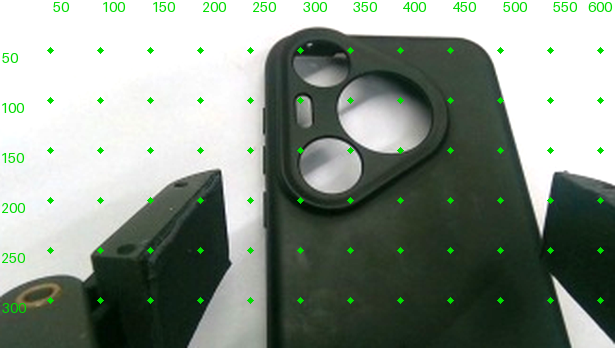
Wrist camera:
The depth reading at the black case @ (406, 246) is four inches.
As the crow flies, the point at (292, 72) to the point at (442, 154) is two inches.
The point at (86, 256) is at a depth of five inches.
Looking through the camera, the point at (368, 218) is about four inches away.
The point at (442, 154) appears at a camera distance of five inches.
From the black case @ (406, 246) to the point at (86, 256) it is three inches.
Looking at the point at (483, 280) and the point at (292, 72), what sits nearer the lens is the point at (483, 280).
